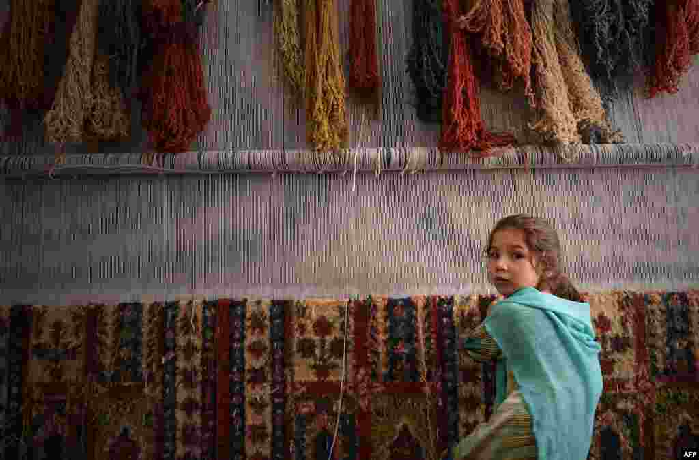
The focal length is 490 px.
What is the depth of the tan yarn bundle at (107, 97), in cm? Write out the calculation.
Opposite edges: (101, 53), (101, 141)
True span ≈ 28.8 cm
Span in the image = 141 − 53 = 88 px
Distance from the camera = focal length × true span ÷ span in the image = 490 × 28.8 ÷ 88 = 160.4 cm
